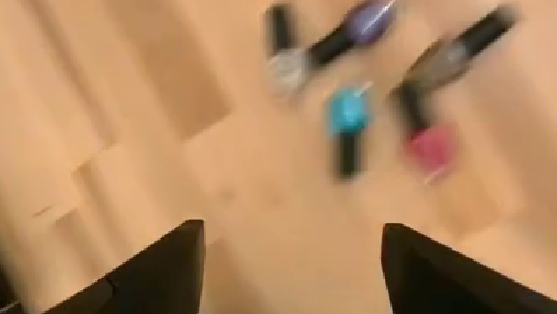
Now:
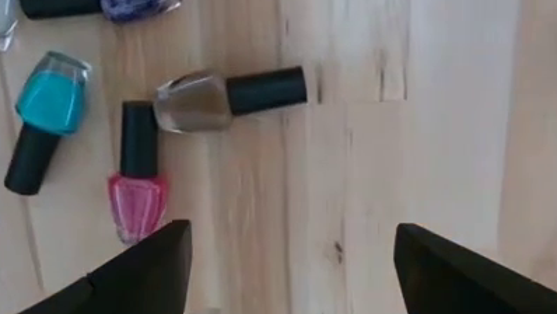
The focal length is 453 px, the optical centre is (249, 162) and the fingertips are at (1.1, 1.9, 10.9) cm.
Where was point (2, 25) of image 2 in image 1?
[302, 80]
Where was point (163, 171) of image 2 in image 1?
[435, 123]
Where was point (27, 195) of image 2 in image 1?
[350, 180]
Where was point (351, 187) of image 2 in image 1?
out of view
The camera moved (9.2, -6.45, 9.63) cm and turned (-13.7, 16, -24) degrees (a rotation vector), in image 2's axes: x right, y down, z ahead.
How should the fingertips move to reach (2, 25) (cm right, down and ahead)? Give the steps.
In image 1: (302, 80)
Lens distortion: small
Corrected for the turn = (302, 80) rotated by (13.7, -16, 24) degrees = (232, -32)
Shift in x = 232 - 2 = 230 px
Pixels from centre = 232 - 249 = -17 px
Depth = (focal length · move right - pixels from centre · move ahead) / shift = (453 · 9.2 - (-17) · 9.63) / 230 = (4167.6 - (-163.71)) / 230 = 4331.31 / 230 = 18.8 cm
Right of the camera = (x - centre x) · depth / focal length = (2 - 249) · 18.8 / 453 = -10.3 cm
Down from the camera = (y - centre y) · depth / focal length = (25 - 162) · 18.8 / 453 = -5.7 cm
From the fingertips = (right, down, depth) - fingertips = (-10.3, -5.7, 18.8) - (1.1, 1.9, 10.9) = (-11.4, -7.6, 7.9) cm
If I closed now, would that point be between the fingertips? no
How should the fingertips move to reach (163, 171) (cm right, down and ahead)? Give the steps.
In image 1: (435, 123)
Lens distortion: small
Corrected for the turn = (435, 123) rotated by (13.7, -16, 24) degrees = (327, 71)
Shift in x = 327 - 163 = 164 px
Pixels from centre = 327 - 249 = 78 px
Depth = (focal length · move right - pixels from centre · move ahead) / shift = (453 · 9.2 - 78 · 9.63) / 164 = (4167.6 - 751.14) / 164 = 3416.46 / 164 = 20.8 cm
Right of the camera = (x - centre x) · depth / focal length = (163 - 249) · 20.8 / 453 = -3.9 cm
Down from the camera = (y - centre y) · depth / focal length = (171 - 162) · 20.8 / 453 = 0.4 cm
From the fingertips = (right, down, depth) - fingertips = (-3.9, 0.4, 20.8) - (1.1, 1.9, 10.9) = (-5.0, -1.5, 9.9) cm
If I closed now, would that point be between the fingertips? no
